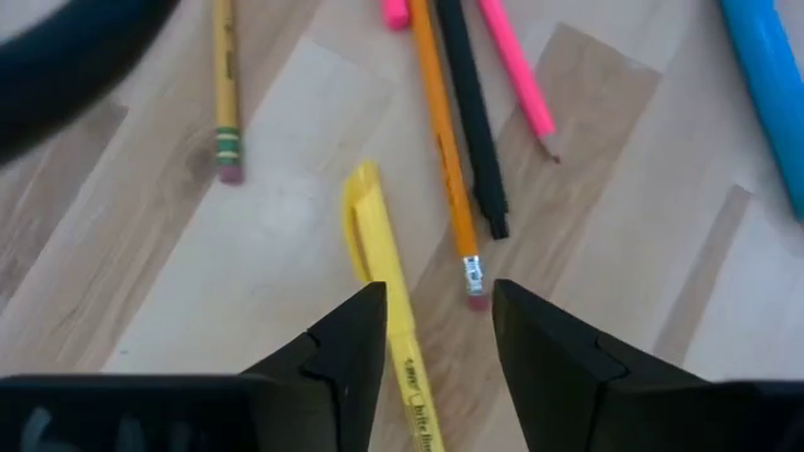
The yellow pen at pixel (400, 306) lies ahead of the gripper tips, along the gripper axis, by 31 millimetres.
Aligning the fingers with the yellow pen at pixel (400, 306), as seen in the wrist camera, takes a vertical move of 20 millimetres down.
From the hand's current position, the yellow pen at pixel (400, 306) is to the left.
